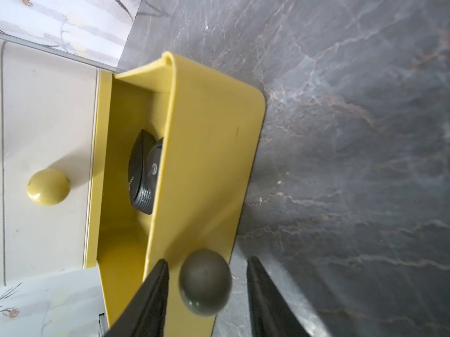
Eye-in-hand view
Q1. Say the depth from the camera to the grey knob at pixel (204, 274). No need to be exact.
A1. I'd say 0.09 meters.

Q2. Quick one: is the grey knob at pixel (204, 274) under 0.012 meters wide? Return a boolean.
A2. False

